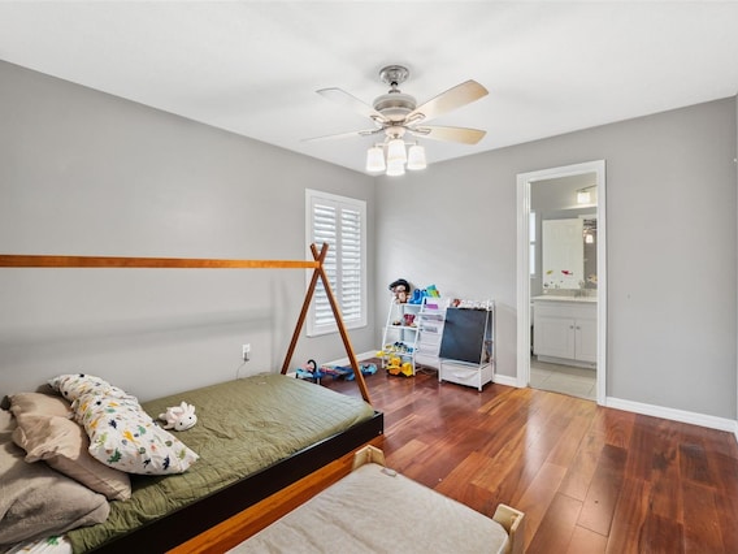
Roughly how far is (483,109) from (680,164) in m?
1.70

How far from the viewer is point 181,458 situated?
177 centimetres

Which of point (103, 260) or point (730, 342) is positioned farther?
point (730, 342)

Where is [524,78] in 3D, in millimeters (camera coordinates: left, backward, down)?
(-1080, -2483, -1376)

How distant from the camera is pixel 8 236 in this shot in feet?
7.66

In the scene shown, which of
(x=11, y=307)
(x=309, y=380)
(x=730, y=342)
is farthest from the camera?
(x=309, y=380)

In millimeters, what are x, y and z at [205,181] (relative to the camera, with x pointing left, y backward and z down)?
(1483, -3296, -869)

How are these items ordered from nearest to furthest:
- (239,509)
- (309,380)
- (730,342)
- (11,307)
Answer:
(239,509) → (11,307) → (730,342) → (309,380)

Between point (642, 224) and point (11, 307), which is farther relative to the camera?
point (642, 224)

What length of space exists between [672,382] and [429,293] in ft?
8.06

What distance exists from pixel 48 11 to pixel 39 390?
2.26 metres

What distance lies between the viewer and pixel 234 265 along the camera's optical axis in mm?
2449

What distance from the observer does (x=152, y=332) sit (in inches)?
117

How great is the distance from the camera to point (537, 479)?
2221 millimetres

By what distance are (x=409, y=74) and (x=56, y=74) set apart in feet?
7.87

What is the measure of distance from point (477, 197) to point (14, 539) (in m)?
4.24

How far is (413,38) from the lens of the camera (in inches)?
80.6

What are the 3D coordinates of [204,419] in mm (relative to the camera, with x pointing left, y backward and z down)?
(1098, -2421, 952)

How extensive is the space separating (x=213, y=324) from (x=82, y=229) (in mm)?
1235

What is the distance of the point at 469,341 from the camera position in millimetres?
4003

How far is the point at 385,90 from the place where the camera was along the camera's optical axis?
2.64m

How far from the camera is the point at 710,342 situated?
2.85m

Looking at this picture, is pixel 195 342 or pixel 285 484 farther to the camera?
pixel 195 342
